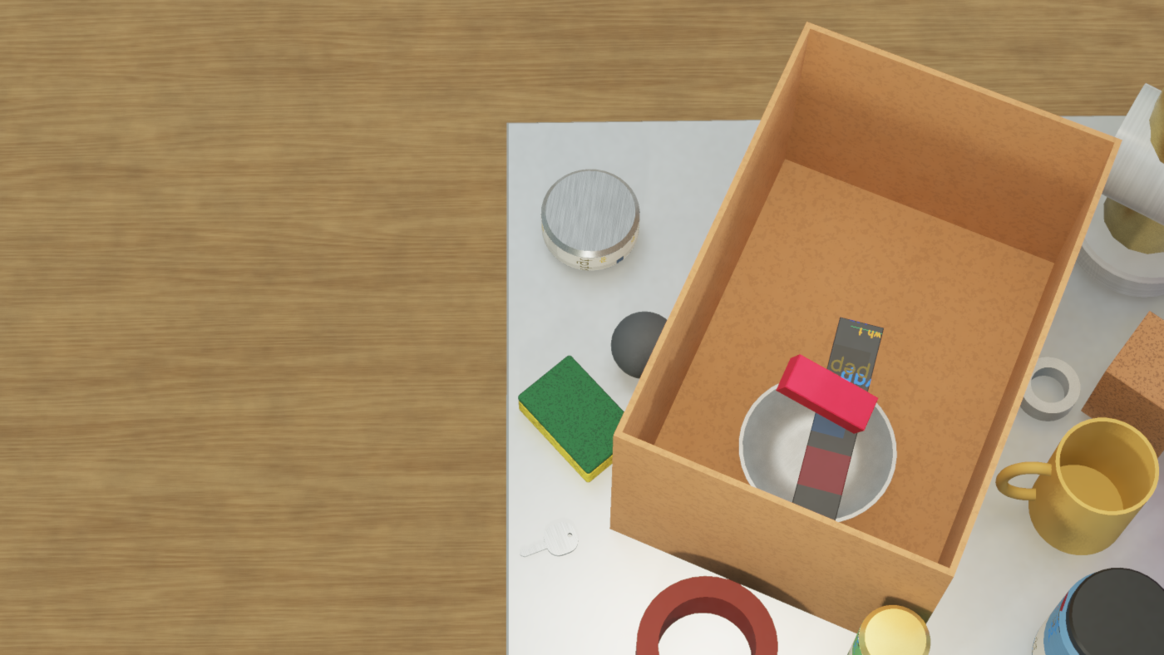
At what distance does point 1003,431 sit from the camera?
4.835 feet

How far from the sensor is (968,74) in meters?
2.654

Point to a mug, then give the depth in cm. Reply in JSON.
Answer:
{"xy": [1096, 477], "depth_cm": 168.8}

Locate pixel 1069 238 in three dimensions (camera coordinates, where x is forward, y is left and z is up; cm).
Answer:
(167.0, -39.8, 7.3)

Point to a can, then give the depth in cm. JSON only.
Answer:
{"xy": [590, 219], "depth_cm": 174.8}

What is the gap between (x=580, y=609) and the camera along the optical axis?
164.8 centimetres

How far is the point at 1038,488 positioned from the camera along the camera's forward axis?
164.8cm

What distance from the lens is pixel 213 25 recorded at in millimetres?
2683

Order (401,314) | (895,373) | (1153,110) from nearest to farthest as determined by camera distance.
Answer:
(1153,110) → (895,373) → (401,314)

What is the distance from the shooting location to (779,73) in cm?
265.4

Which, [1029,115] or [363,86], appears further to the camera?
[363,86]

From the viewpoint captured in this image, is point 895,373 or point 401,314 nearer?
point 895,373

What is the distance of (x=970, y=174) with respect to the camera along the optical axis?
1.697 metres

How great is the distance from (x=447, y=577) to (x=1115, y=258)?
0.958 metres

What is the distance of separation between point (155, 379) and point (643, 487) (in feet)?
3.600

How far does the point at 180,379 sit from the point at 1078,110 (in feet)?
3.894

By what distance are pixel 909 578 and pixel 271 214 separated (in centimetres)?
130.6

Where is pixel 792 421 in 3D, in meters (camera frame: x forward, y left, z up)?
(1.703, -0.176, -0.079)

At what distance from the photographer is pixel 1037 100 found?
8.657 ft
